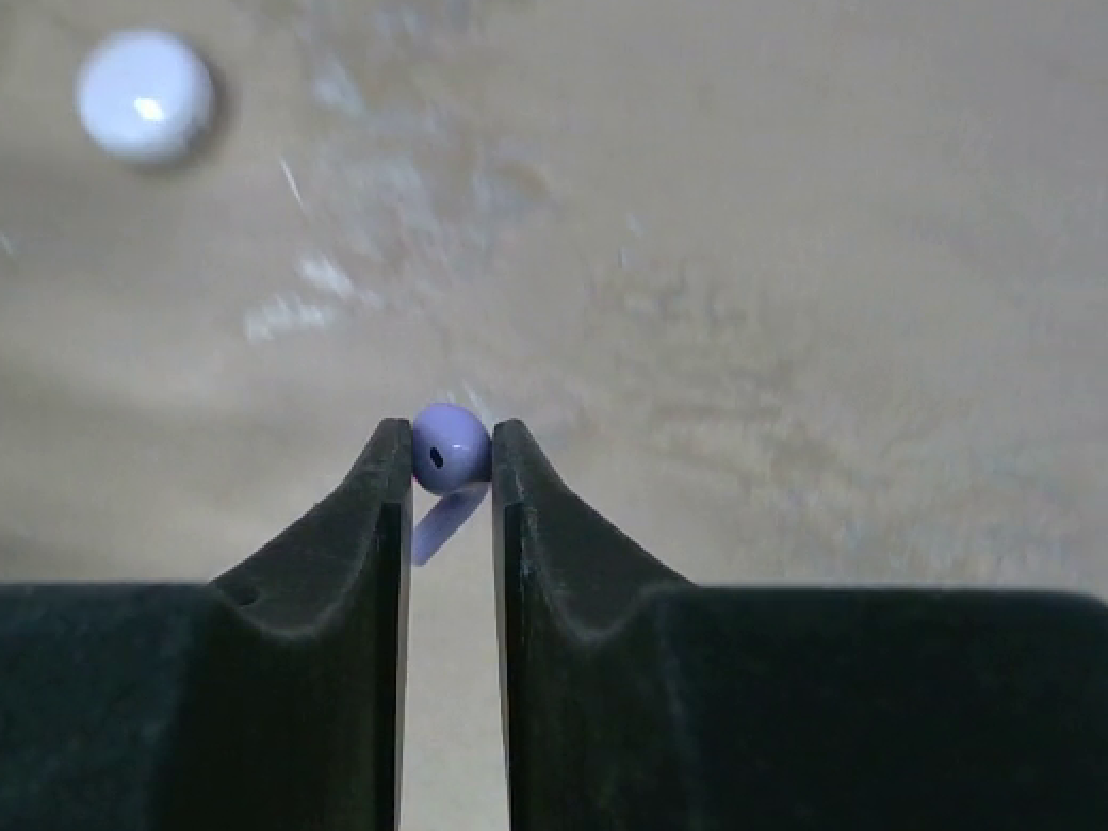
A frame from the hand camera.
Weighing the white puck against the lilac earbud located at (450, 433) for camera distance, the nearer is the lilac earbud.
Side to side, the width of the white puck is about 50 millimeters.
